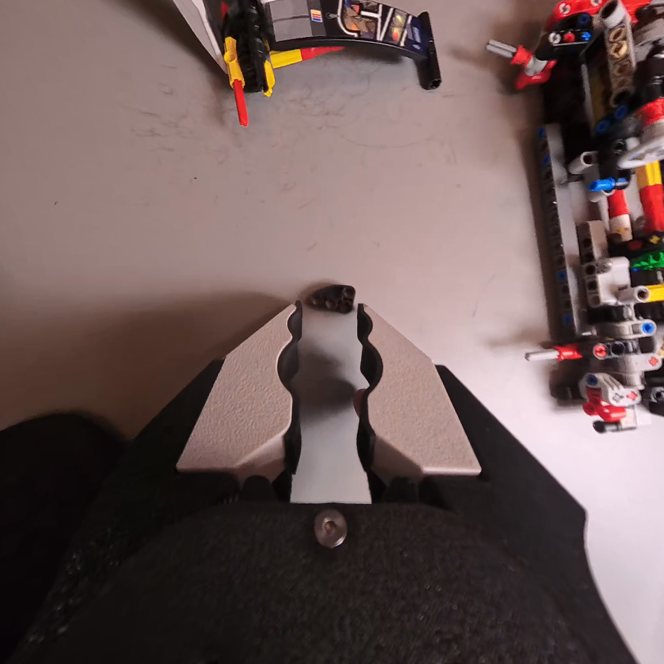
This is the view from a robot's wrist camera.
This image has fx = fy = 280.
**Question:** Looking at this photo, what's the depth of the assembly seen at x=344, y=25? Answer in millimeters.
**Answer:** 136 mm.

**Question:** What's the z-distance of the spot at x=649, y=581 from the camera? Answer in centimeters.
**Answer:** 15.8 cm.

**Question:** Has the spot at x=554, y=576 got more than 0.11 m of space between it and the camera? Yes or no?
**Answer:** No.

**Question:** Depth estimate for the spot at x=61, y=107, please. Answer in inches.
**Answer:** 6.3 in.

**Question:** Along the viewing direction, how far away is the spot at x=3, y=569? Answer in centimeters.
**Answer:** 13.3 cm.

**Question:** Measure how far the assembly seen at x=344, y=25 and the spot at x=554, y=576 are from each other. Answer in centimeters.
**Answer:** 21.3 cm.

